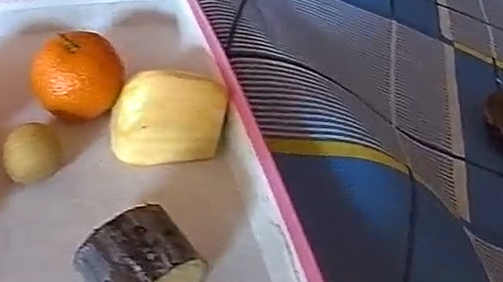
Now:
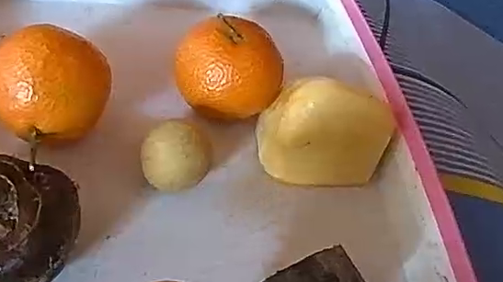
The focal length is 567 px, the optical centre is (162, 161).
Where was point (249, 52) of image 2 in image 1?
[85, 59]
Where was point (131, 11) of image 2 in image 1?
[7, 41]
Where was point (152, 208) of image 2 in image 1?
[17, 198]
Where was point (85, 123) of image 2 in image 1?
out of view
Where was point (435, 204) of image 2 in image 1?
[262, 162]
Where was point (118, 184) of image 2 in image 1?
out of view
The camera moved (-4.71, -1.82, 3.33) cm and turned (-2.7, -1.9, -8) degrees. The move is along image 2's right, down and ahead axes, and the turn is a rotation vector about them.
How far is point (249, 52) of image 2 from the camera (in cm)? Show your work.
Same point in image 1: (85, 59)
Lens distortion: small
With the camera's turn undone = (85, 59) rotated by (2.7, 1.9, 8) degrees = (120, 23)
Shift in x = 120 - 249 = -129 px
Pixels from centre = 120 - 162 = -42 px
Depth = (focal length * move right - pixels from centre * move ahead) / shift = (567 * (-4.71) - (-42) * 3.33) / (-129) = (-2670.57 - (-139.86)) / (-129) = -2530.71 / (-129) = 19.6 cm
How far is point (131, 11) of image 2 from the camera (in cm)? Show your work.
Same point in image 1: (7, 41)
Lens distortion: too large to triangulate
Depth ~ 24.7 cm
